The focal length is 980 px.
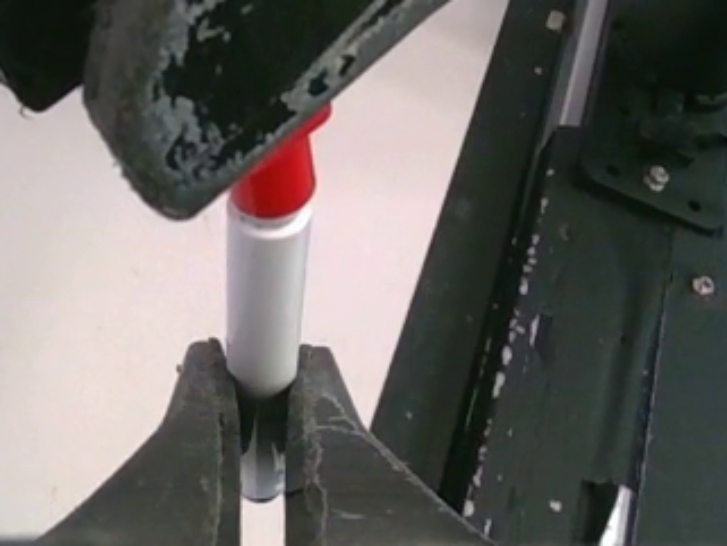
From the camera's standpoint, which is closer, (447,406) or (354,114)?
(447,406)

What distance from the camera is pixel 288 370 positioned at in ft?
0.402

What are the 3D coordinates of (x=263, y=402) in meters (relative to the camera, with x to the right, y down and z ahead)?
(-0.013, 0.016, 0.120)

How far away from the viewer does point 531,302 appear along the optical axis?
15.88 inches

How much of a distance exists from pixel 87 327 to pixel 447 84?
0.705 feet

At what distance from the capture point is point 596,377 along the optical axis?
0.395 meters

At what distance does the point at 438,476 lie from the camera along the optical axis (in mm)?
358

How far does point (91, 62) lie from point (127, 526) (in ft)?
0.124

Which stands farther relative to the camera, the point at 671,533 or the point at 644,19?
the point at 644,19

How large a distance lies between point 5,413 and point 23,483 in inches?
1.00

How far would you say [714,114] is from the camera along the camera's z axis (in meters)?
0.484

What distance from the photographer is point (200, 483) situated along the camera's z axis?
0.090 metres

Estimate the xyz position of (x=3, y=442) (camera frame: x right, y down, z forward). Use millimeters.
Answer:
(-119, 56, 313)

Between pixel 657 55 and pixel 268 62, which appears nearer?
pixel 268 62

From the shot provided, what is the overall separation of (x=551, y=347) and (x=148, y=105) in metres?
0.338

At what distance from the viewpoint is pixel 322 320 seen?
0.375 metres

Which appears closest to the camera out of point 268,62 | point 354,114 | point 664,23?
point 268,62

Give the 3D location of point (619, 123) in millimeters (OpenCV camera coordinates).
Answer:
(118, -70, 463)

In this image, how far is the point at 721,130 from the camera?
47.9 cm

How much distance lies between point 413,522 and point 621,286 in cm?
35.6

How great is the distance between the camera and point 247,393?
0.394 feet

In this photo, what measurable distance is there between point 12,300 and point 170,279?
59 millimetres

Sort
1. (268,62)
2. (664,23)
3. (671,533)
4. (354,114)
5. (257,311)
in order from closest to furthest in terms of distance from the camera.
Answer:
(268,62) → (257,311) → (671,533) → (354,114) → (664,23)
